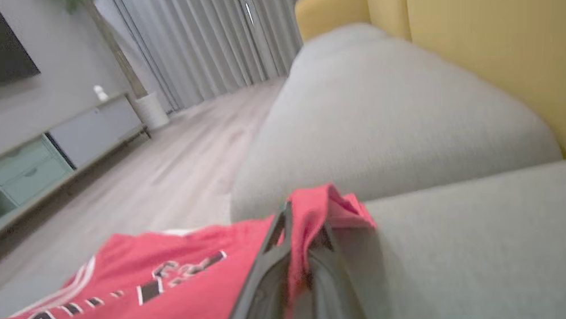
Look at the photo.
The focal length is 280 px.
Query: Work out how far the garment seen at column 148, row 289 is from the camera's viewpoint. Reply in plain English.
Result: Its depth is about 22.5 cm.
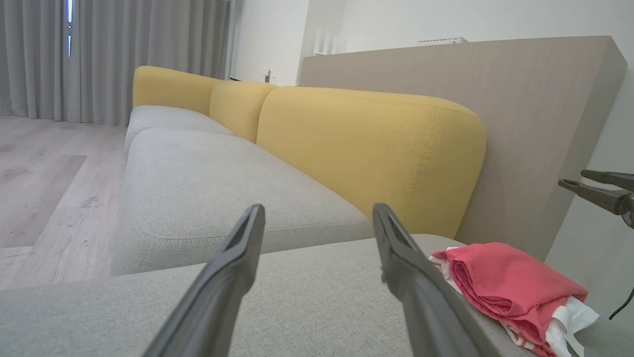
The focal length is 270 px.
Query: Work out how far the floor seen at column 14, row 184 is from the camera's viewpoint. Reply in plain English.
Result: Its depth is about 118.8 cm.
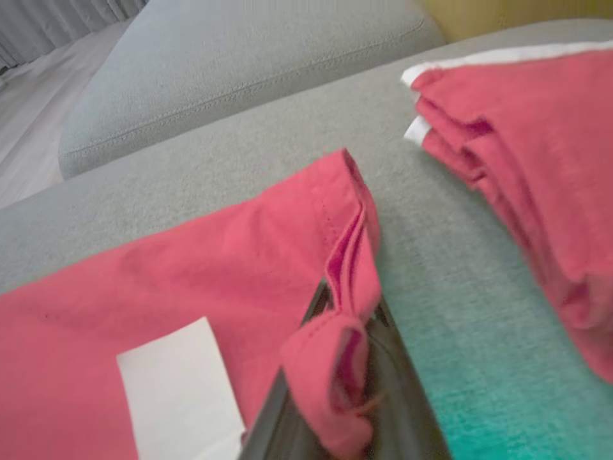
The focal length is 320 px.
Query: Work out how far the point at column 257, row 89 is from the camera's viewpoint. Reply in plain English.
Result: Its depth is about 39.8 cm.
